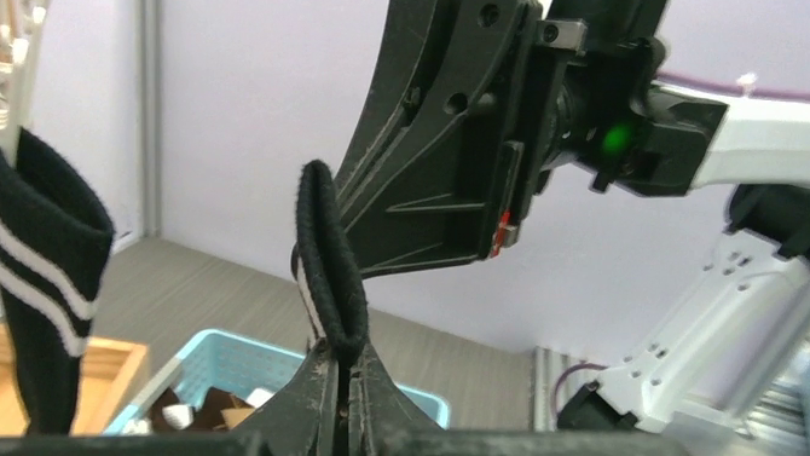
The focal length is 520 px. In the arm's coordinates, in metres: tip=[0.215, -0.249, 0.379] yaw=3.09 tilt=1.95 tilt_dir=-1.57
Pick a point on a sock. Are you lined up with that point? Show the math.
Sock: at (50, 224)
Spot straight below the gripper: (341, 350)
Gap right in the image ≈ -0.090 m
Gap up in the image ≈ 0.023 m
Image right, in the arm's axes = (cos(yaw), sin(yaw)) = (cos(3.09), sin(3.09)) = (-0.999, 0.052)
Image up, in the arm's axes = (-sin(yaw), cos(yaw)) = (-0.052, -0.999)
Move = gap right * image right + gap up * image up = -0.090 * (-0.999, 0.052) + 0.023 * (-0.052, -0.999) = (0.089, -0.028) m
New position = tip + move = (0.215, -0.249) + (0.089, -0.028) = (0.304, -0.277) m
Distance to move = sqrt(0.089^2 + (-0.028)^2) = 0.093 m
Lined up (within 0.02 m)? 0.093 >= 0.02, so no
